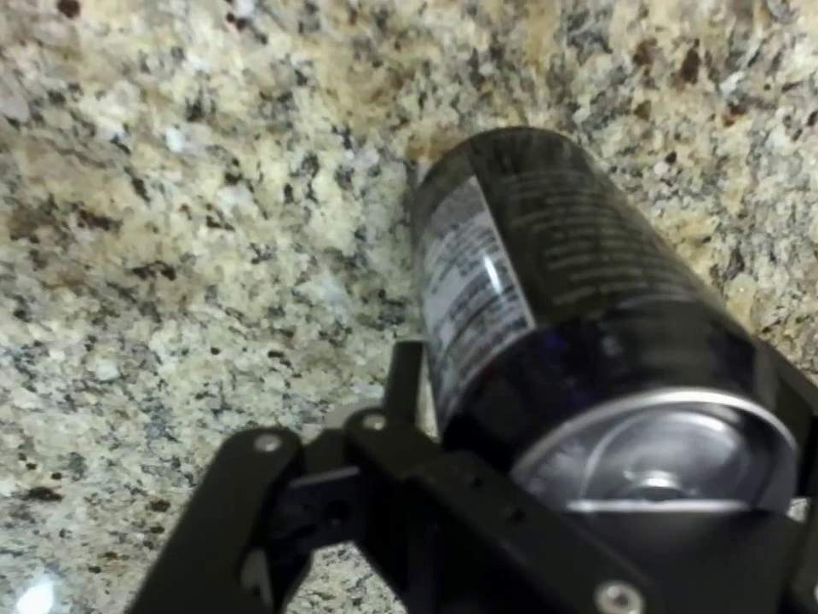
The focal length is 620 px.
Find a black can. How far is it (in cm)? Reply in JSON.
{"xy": [606, 385], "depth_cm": 9.8}
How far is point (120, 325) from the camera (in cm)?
20.9
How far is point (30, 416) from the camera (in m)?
0.224
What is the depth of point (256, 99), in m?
0.177
